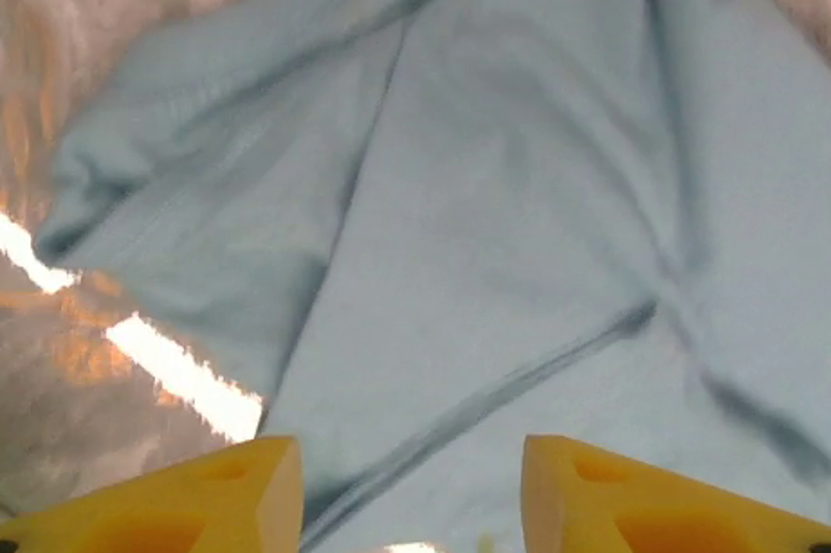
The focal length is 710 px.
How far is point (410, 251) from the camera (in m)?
0.229
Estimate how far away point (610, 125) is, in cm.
23.1
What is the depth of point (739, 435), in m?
0.260
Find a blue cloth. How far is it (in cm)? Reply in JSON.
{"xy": [505, 173], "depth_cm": 22.9}
